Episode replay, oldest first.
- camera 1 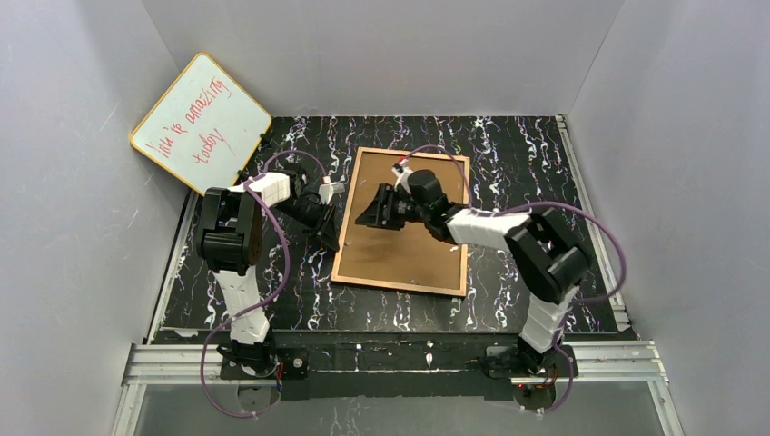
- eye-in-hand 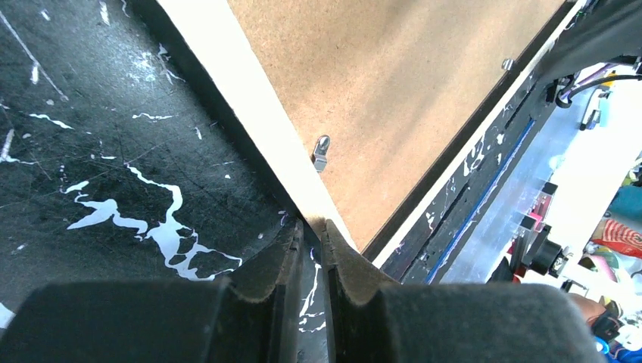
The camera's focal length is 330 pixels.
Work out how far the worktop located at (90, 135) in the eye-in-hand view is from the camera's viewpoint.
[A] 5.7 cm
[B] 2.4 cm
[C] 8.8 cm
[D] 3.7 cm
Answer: C
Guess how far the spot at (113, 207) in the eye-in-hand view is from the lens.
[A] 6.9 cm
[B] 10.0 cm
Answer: B
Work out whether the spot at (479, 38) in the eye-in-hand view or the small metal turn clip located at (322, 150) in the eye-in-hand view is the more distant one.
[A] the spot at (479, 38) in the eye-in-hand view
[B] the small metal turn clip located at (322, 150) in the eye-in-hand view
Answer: A
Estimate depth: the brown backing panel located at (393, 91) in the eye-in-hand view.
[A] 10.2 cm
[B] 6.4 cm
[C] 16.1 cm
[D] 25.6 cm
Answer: C
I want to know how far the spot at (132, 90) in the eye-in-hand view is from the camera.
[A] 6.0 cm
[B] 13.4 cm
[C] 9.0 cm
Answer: C
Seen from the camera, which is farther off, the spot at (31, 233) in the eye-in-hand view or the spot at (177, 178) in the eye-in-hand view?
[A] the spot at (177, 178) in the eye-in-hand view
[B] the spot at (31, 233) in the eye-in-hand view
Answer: A
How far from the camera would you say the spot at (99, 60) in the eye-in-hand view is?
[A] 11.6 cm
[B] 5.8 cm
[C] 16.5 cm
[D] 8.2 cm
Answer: D
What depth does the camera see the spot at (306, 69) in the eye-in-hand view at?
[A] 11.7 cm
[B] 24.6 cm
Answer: A
